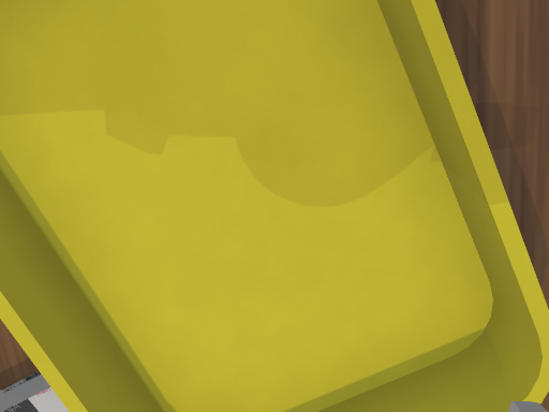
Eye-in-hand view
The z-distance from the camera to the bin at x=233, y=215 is 10.7 in.
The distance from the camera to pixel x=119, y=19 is 9.6 in.
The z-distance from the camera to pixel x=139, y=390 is 11.5 in.
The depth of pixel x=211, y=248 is 10.9 in.
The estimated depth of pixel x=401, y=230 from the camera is 10.8 in.
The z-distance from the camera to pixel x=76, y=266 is 11.0 in.
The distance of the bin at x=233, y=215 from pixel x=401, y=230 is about 3.3 in.
